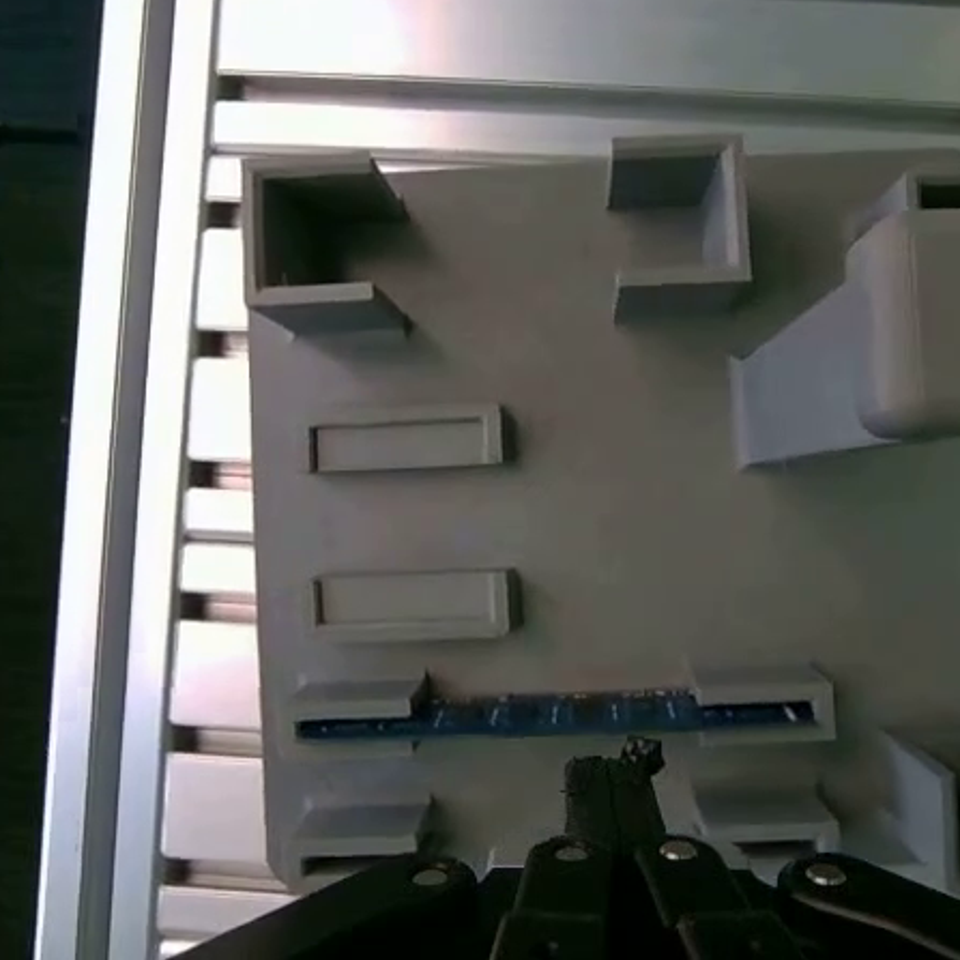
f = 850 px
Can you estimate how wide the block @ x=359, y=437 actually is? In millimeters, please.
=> It's about 17 millimeters across.
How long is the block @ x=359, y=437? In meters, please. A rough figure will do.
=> Probably 0.05 meters.
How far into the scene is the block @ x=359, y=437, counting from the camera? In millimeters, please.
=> Roughly 238 millimeters from the viewpoint.
